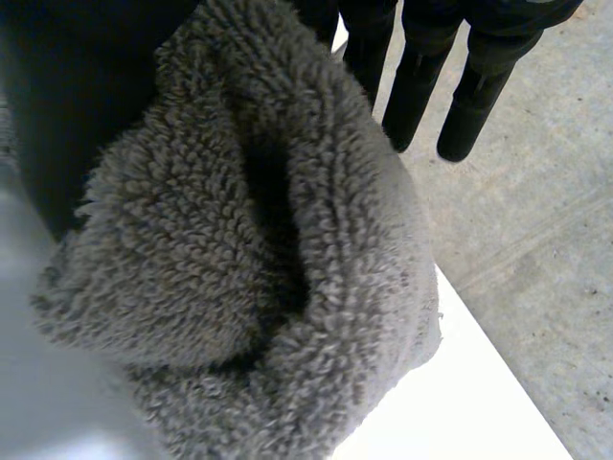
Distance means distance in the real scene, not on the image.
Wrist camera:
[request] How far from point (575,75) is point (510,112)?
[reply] It's about 9.9 cm.
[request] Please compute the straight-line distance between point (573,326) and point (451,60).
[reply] I'd say 48.9 cm.
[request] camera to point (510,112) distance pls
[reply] The depth is 61.9 cm.
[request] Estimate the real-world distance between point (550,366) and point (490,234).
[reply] It's about 20.4 cm.
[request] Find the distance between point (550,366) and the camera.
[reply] That's 52.0 cm.
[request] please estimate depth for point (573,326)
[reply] I'd estimate 51.4 cm.
